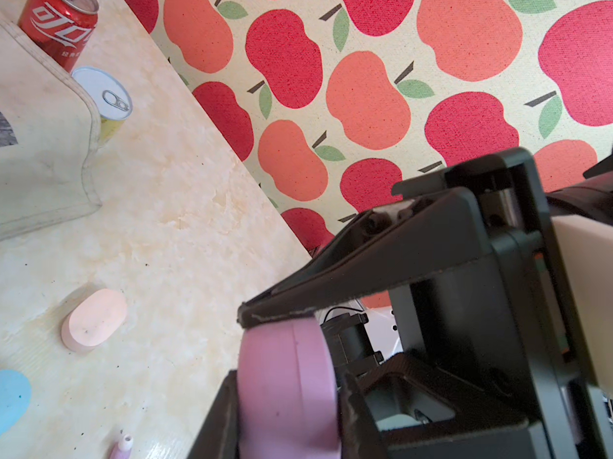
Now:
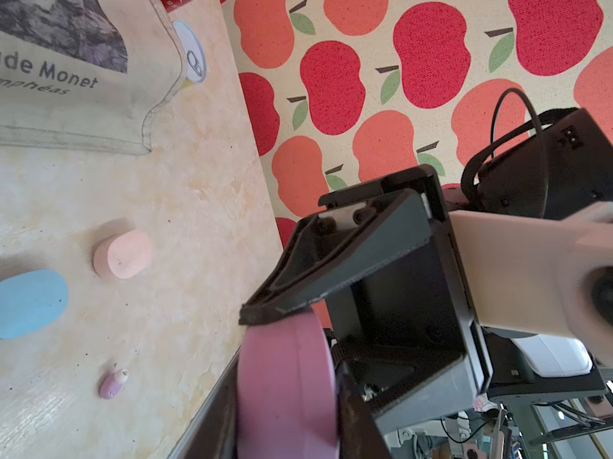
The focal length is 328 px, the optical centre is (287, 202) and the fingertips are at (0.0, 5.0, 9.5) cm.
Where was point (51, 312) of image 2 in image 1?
[13, 412]
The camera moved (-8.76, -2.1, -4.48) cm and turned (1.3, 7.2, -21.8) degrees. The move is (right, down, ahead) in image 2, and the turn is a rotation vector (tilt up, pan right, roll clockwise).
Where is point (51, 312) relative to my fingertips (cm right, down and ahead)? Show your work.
Match in image 1: (13, 412)
Lens distortion: small
Without the rotation = (13, 412) rotated by (-1.3, -7.2, 21.8) degrees = (-143, 309)
Shift in x = -143 - 51 = -194 px
Pixels from centre = -143 - 287 = -430 px
Depth = (focal length · move right - pixels from centre · move ahead) / shift = (328 · (-8.76) - (-430) · (-4.48)) / (-194) = (-2873.28 - 1926.4) / (-194) = -4799.68 / (-194) = 24.7 cm
Right of the camera ≈ -17.8 cm
Down from the camera ≈ 7.8 cm
Offset = (right, down, depth) - fingertips = (-17.8, 7.8, 24.7) - (0.0, 5.0, 9.5) = (-17.8, 2.8, 15.2) cm
Between the fingers? no
